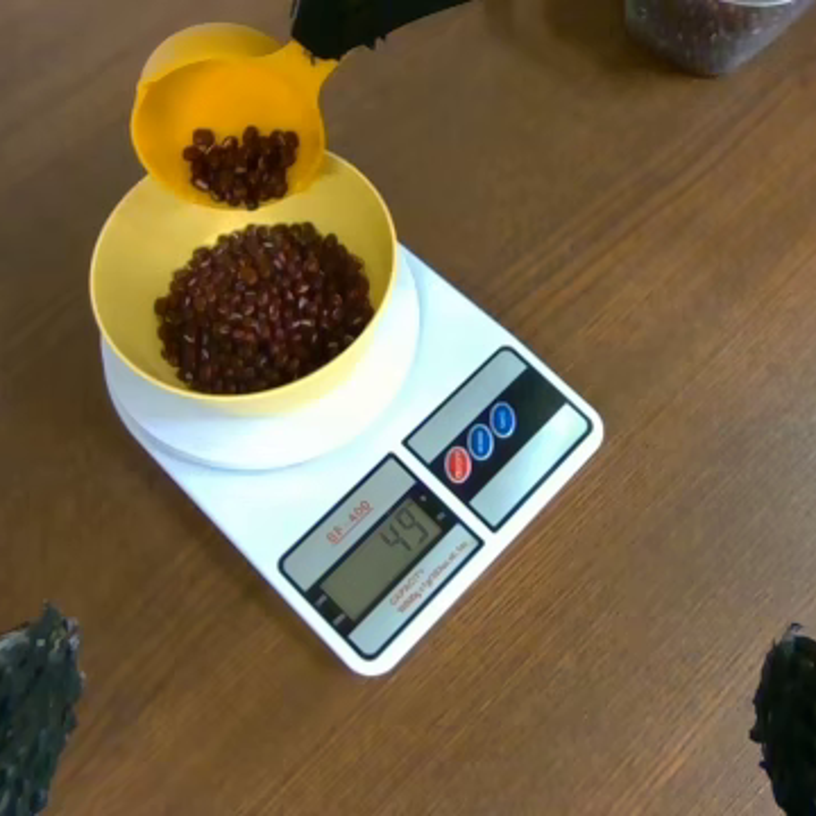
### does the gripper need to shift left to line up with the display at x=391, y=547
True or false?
True.

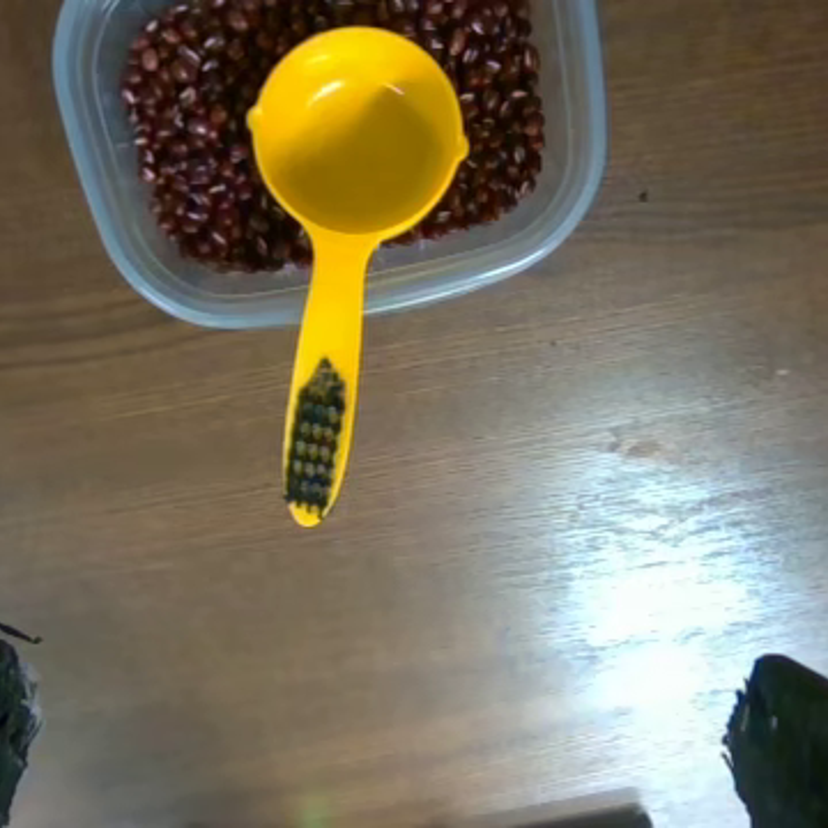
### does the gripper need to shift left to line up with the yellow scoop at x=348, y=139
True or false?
True.

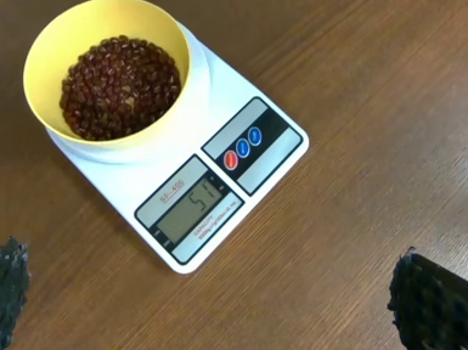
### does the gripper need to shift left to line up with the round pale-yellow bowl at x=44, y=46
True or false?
True.

